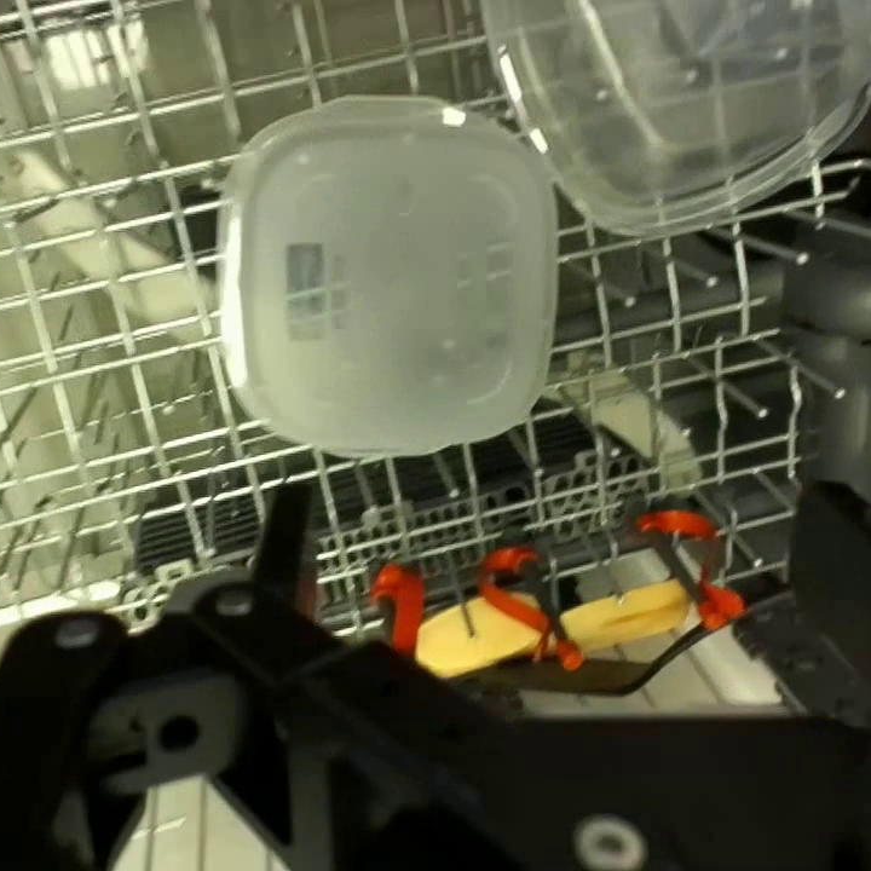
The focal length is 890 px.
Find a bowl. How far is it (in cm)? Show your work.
Pixel: (391, 283)
Edges: (388, 97), (388, 456)
Apparent size = 456 - 97 = 359 px
Real size ≈ 15.8 cm
Distance = focal length · real size / apparent size = 890 · 15.8 / 359 = 39.2 cm
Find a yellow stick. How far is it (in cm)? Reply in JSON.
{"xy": [626, 615], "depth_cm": 57.2}
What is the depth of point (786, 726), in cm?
9.5
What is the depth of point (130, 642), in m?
0.111
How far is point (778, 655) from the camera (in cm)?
56.8
